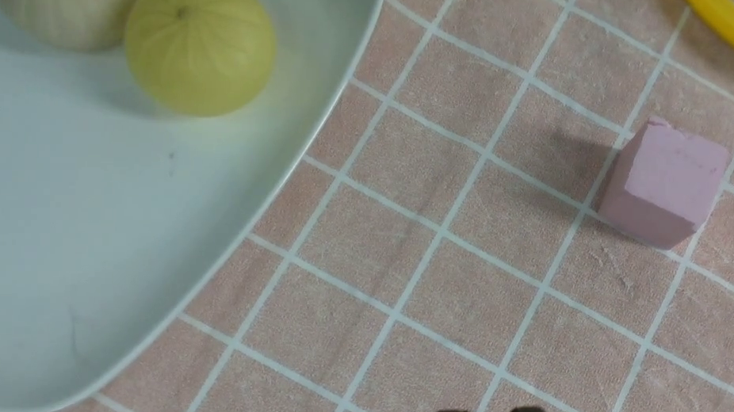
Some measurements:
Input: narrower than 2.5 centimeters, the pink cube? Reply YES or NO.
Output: NO
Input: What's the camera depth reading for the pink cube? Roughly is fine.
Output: Approx. 28 centimeters
